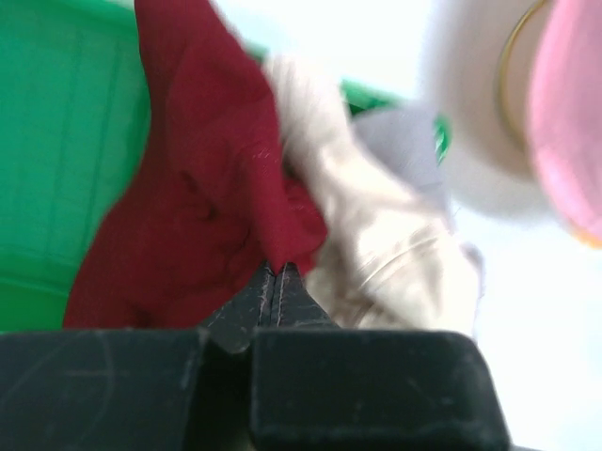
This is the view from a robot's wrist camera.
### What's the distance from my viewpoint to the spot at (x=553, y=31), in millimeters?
210 millimetres.

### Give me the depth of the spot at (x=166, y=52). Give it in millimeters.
171 millimetres.

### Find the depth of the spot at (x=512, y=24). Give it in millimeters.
300 millimetres.

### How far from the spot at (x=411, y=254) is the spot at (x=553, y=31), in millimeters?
165 millimetres.

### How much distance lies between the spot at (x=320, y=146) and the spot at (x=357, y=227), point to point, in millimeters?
44 millimetres.

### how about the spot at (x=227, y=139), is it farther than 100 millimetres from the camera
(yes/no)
Yes.

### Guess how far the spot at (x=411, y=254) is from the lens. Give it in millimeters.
164 millimetres.

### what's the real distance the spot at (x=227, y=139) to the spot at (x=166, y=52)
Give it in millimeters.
56 millimetres.

